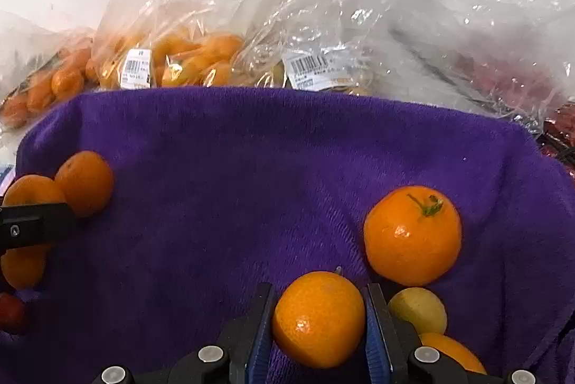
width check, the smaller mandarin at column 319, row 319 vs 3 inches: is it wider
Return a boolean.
false
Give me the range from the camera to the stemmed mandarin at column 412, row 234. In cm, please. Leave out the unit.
12.3
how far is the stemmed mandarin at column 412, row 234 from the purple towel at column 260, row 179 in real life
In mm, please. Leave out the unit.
94
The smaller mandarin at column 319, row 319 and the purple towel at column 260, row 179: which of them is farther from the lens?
purple towel
